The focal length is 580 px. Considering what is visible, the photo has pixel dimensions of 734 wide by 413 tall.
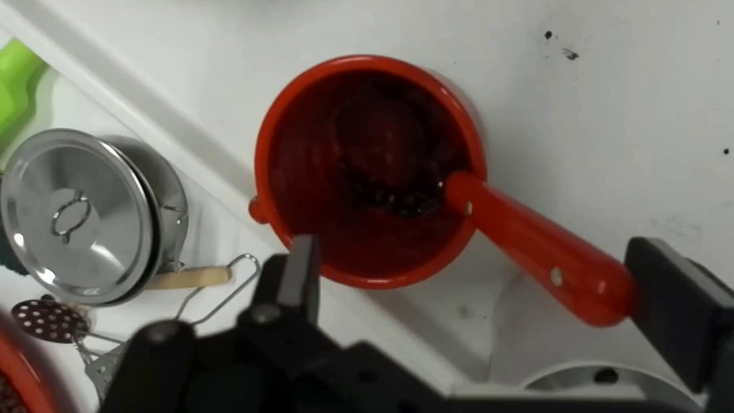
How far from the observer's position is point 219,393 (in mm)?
111

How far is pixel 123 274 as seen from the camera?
297 millimetres

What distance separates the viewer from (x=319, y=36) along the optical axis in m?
0.282

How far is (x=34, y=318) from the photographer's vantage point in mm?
354

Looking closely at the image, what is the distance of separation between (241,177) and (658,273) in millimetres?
212

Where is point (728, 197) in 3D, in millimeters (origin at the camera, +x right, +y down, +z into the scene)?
(159, -4, 259)

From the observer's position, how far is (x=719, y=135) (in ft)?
0.830

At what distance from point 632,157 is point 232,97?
0.196 metres

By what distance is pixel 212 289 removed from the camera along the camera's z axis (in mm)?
332

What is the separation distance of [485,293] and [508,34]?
0.418 ft

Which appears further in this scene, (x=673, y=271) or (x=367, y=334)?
(x=367, y=334)

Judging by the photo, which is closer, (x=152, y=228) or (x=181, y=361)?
(x=181, y=361)

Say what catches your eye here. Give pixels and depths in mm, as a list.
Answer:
- lidded pot (82, 218): 296 mm
- red mug (296, 170): 259 mm

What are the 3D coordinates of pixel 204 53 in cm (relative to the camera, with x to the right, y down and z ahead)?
(-8.5, -8.0, 29.9)

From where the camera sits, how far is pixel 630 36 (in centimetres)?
25.1

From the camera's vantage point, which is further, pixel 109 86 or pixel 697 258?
pixel 109 86

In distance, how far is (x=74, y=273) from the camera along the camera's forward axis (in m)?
0.305

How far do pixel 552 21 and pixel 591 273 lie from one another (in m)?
0.150
